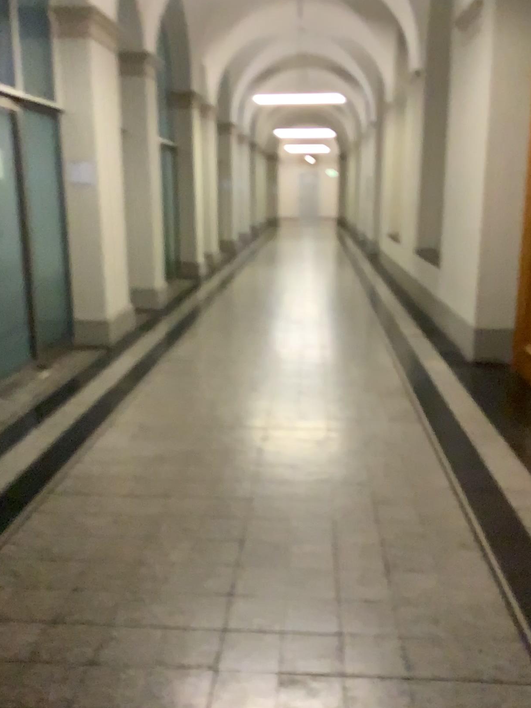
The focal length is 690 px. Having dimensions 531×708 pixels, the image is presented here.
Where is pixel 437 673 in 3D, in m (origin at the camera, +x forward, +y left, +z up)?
(2.18, -0.54, -0.99)

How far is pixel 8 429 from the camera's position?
4.30 m

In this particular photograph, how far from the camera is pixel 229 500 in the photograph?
333cm

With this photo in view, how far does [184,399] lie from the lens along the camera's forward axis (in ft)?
15.6

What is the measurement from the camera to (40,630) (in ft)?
7.81

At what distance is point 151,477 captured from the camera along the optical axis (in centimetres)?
359

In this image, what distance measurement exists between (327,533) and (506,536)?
0.78 m

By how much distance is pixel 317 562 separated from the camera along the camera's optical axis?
2786 mm

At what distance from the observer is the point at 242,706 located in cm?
204

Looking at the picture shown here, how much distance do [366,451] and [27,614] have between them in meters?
2.05

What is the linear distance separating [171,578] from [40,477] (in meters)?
1.23

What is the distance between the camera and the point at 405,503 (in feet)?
10.8

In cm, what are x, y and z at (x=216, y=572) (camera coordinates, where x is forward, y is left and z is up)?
(272, 19, -85)

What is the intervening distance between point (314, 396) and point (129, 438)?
1.38 meters

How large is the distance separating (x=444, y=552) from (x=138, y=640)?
129cm

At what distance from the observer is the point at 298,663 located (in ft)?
7.25

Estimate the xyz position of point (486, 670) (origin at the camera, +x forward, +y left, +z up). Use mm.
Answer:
(2192, -694, -991)
